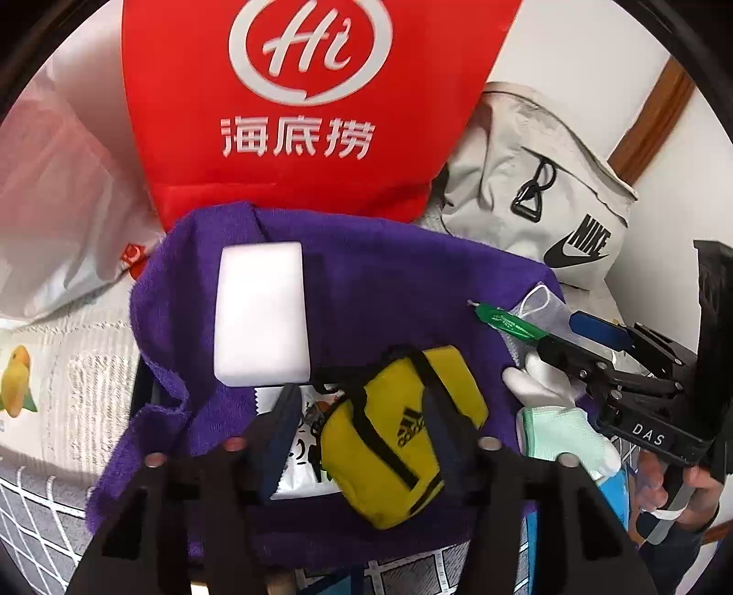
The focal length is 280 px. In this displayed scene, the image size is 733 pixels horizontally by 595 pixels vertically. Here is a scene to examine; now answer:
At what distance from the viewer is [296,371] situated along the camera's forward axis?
0.136 m

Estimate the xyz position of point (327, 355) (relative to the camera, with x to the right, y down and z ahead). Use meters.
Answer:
(-0.021, 0.023, 0.173)

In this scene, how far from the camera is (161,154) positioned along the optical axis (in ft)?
0.413

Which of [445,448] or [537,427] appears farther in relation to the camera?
[537,427]

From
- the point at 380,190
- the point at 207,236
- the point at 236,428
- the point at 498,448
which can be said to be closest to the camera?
the point at 498,448

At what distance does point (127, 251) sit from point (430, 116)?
24.4 cm

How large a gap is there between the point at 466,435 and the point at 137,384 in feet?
0.496

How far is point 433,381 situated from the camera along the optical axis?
152 millimetres

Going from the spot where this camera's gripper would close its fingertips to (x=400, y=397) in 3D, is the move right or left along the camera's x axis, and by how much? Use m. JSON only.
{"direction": "right", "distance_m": 0.021}

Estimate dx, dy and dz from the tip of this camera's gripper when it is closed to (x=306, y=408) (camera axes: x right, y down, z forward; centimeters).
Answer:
(-2.9, 1.4, 1.3)

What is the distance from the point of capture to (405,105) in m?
0.134

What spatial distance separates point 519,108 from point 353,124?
0.517 feet

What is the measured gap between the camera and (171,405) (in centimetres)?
12.0

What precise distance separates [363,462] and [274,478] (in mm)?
56

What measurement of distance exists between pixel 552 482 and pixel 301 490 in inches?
4.73

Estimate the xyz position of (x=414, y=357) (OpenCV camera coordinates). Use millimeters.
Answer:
(29, 22, 155)

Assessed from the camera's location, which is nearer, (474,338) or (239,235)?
(239,235)

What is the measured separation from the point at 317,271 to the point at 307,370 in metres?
0.086

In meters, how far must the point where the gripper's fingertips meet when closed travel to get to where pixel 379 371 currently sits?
0.020

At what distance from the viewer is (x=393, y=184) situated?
0.191 meters

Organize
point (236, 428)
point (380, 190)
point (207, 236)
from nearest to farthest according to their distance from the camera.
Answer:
point (236, 428)
point (207, 236)
point (380, 190)

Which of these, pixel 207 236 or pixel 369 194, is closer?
pixel 207 236

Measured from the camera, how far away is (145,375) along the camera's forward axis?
0.113 metres

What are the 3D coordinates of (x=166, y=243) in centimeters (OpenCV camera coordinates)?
(-12.4, -4.7, 14.3)

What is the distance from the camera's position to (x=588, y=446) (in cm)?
12.4

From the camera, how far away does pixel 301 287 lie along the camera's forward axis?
15.3 cm

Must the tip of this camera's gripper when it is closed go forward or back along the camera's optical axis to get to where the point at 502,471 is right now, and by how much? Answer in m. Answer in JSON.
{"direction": "back", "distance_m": 0.068}
